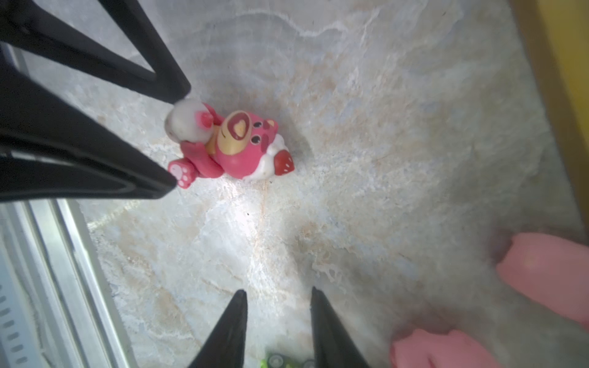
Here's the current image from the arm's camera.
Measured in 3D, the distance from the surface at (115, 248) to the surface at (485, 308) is 24.7cm.
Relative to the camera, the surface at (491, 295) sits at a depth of 11.2cm.
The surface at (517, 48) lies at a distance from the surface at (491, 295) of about 12.1cm.
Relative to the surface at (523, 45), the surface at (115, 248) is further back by 6.0cm.
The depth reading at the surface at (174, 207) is 14.9cm.
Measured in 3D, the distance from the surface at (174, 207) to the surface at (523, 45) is 21.8cm.
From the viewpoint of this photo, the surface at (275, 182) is 13.3cm away.
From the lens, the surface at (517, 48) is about 10.4cm away.
